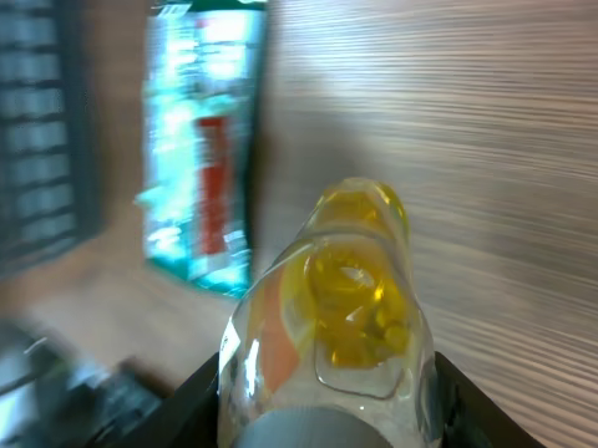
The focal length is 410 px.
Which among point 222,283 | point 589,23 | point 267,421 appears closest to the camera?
point 267,421

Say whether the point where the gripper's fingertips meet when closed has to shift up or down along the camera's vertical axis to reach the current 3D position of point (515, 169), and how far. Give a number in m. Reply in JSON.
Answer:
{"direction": "up", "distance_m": 0.067}

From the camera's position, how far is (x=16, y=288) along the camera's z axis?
32.69 inches

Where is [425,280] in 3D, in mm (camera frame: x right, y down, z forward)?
(89, 40, 276)

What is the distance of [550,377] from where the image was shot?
9.29 inches

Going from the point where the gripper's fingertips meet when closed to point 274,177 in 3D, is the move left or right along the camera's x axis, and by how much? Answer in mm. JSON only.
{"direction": "left", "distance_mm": 27}

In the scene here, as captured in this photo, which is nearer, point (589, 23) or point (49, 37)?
point (589, 23)

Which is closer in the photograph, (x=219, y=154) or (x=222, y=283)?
(x=219, y=154)

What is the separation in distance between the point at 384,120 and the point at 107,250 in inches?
17.35

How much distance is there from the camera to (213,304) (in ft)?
1.432

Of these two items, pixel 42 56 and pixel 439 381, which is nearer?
pixel 439 381

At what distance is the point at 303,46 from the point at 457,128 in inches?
5.31

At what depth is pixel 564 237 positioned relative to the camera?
0.217m

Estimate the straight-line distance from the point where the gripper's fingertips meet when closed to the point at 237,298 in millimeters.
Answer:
306

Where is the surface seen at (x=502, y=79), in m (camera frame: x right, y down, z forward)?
(0.117, -0.083, 0.222)

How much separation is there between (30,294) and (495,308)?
2.735ft

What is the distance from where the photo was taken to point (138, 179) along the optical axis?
0.479m

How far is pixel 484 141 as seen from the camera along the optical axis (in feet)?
0.772

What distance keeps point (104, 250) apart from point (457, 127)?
0.498 meters

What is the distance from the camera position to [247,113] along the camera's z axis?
0.335m

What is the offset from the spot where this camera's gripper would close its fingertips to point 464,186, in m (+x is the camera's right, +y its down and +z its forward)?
(0.097, -0.059, 0.153)

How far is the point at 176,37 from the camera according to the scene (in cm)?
36.8

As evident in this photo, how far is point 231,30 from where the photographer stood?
32.5cm

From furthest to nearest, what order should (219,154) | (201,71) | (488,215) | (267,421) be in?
1. (201,71)
2. (219,154)
3. (488,215)
4. (267,421)

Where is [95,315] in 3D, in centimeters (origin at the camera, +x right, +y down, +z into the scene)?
(-30.5, 13.8, 63.0)

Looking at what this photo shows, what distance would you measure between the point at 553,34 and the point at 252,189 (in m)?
0.250

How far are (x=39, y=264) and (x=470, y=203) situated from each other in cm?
49.1
